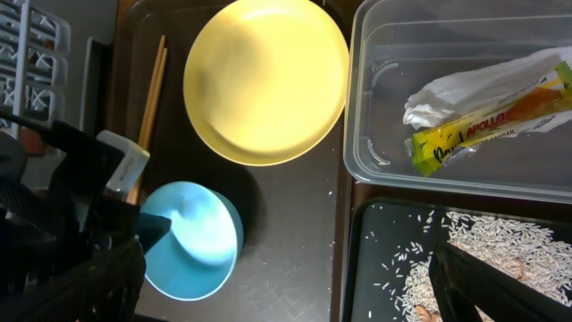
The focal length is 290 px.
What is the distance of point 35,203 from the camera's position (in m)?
0.188

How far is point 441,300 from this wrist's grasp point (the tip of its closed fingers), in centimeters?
5.0

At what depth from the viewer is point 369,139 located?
11.52 inches

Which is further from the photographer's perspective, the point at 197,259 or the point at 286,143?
the point at 197,259

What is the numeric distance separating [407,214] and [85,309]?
0.273 meters

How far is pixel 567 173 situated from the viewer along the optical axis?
0.250 metres

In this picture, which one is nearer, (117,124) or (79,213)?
(79,213)

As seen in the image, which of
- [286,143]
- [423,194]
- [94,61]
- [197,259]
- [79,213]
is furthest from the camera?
[94,61]

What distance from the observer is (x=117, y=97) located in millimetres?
376

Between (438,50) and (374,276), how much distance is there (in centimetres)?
23.1

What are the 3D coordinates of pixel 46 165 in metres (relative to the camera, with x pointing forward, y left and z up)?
(0.317, 0.261, -0.007)

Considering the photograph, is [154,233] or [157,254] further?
[157,254]

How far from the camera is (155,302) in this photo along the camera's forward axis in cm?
35.2

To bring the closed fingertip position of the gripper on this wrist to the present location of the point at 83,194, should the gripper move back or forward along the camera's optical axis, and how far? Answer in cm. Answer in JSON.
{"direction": "forward", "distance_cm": 12.6}

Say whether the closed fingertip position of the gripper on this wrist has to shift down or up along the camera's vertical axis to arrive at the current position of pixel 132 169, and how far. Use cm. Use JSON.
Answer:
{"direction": "up", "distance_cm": 2.6}

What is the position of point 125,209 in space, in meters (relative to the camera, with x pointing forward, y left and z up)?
(0.251, 0.137, -0.044)

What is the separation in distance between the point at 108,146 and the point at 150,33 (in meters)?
0.207

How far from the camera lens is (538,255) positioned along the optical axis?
0.255m

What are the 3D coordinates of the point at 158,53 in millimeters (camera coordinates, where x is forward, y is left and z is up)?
(357, 154, 132)

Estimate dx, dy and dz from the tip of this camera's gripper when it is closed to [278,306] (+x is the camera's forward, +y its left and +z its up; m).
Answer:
(0.218, 0.005, -0.124)

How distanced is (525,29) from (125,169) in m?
0.372

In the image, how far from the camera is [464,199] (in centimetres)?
27.3

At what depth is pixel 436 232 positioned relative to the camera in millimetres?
276

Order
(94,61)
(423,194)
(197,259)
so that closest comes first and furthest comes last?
(423,194), (197,259), (94,61)

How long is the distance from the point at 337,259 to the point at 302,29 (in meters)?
0.248

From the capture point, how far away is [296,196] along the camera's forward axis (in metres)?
0.312

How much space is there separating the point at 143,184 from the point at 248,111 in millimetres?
165
